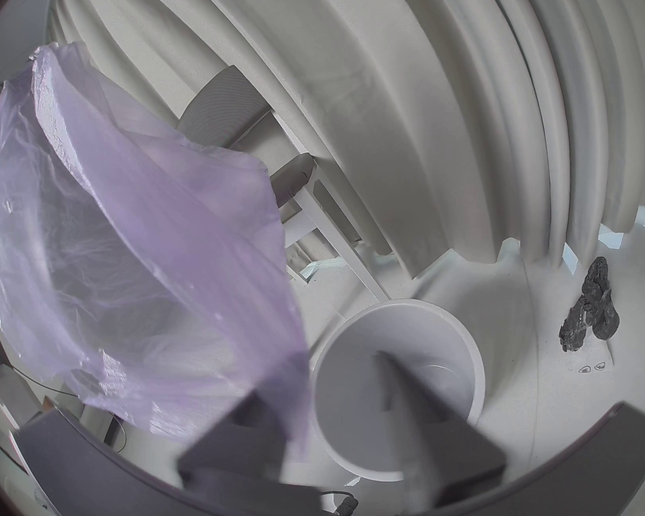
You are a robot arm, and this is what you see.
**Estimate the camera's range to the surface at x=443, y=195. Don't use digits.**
three hundred ninety-one millimetres

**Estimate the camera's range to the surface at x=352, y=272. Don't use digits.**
seven hundred sixty-four millimetres

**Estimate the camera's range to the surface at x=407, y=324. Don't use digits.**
two hundred ninety-six millimetres

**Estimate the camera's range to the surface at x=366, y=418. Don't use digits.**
three hundred two millimetres

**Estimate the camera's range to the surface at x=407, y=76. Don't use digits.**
two hundred thirty-eight millimetres

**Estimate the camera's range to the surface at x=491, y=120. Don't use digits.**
two hundred forty-one millimetres

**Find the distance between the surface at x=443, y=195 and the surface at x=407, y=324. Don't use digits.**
two hundred ninety-two millimetres

